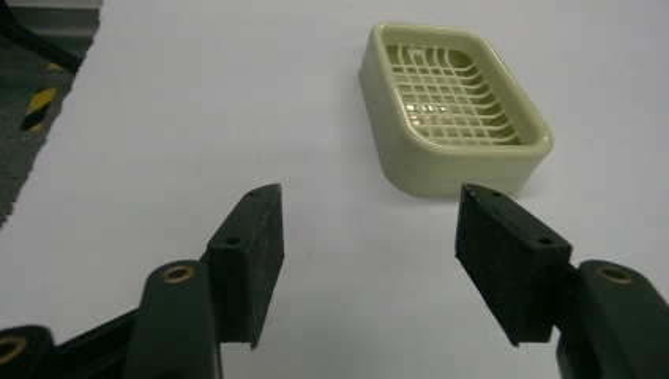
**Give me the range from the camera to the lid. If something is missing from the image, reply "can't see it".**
can't see it

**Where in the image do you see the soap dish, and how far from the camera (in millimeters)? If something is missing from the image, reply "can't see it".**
(x=453, y=106), 208 mm

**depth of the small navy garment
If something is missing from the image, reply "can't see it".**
can't see it

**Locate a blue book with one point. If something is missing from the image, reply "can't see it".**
can't see it

